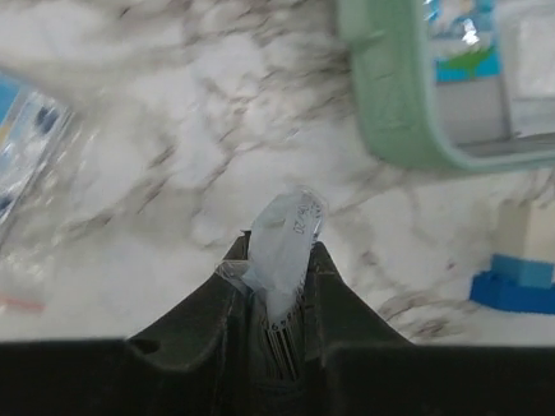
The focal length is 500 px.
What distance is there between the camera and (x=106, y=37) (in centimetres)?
28.0

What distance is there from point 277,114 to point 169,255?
4.29 inches

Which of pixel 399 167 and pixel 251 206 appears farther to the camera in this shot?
pixel 399 167

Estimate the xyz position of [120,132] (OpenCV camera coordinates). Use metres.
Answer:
(-0.088, -0.043, 0.287)

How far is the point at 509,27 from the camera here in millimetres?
343

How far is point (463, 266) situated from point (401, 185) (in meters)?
0.083

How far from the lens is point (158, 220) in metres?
0.298

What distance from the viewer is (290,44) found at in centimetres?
31.2

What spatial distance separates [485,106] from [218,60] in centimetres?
19.4

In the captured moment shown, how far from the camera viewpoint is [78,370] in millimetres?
34

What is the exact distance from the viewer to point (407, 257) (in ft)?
1.156

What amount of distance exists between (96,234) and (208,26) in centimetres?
13.7

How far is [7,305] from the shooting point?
0.277 m

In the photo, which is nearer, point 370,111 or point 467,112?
point 370,111

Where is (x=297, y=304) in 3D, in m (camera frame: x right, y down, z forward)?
(0.005, 0.021, 0.109)

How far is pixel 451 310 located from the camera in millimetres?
368

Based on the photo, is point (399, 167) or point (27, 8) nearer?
point (27, 8)
